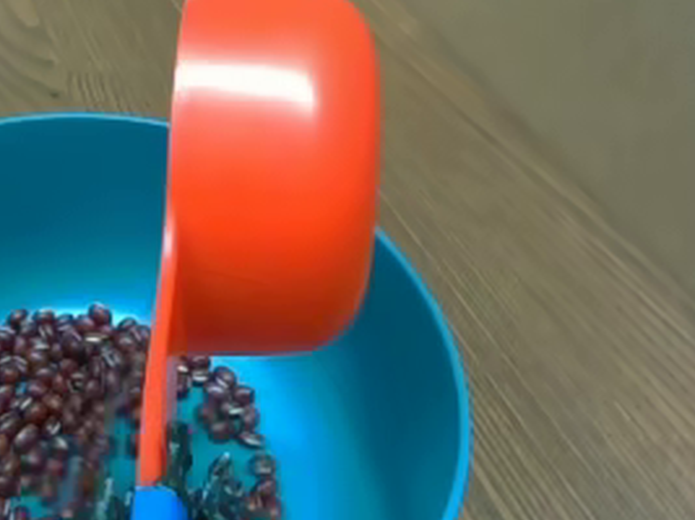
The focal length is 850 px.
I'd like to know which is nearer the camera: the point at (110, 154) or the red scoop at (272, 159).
That would be the red scoop at (272, 159).
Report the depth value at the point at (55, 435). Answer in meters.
Somewhere near 0.230 m.
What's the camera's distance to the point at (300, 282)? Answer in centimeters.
The depth is 12.0 cm.
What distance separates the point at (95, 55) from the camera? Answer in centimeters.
It's about 44.9 cm away.
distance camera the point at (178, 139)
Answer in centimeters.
About 11.1 cm.
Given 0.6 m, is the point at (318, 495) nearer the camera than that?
Yes
